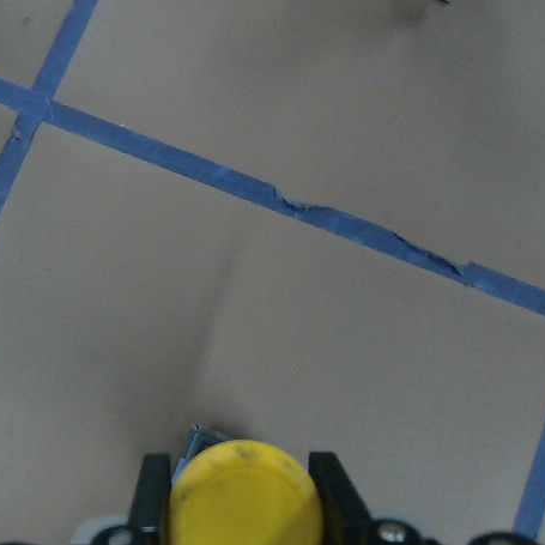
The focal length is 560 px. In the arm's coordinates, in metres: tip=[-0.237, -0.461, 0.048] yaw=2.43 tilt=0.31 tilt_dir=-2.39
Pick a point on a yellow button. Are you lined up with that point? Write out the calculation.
Yellow button: pixel (244, 509)
Spot straight below the gripper: (239, 489)
Offset right in the picture ≈ -0.002 m
Offset up in the picture ≈ -0.001 m
Picture right, in the arm's axes = (cos(yaw), sin(yaw)) = (cos(2.43), sin(2.43)) = (-0.757, 0.653)
Picture up, in the arm's axes = (-sin(yaw), cos(yaw)) = (-0.653, -0.757)
Move = offset right * picture right + offset up * picture up = -0.002 * (-0.757, 0.653) + (-0.001) * (-0.653, -0.757) = (0.002, -0.001) m
Goal = tip + move = (-0.237, -0.461) + (0.002, -0.001) = (-0.235, -0.462) m
Distance to move = sqrt(0.002^2 + (-0.001)^2) = 0.002 m
Lined up (within 0.02 m)? 0.002 < 0.02, so yes
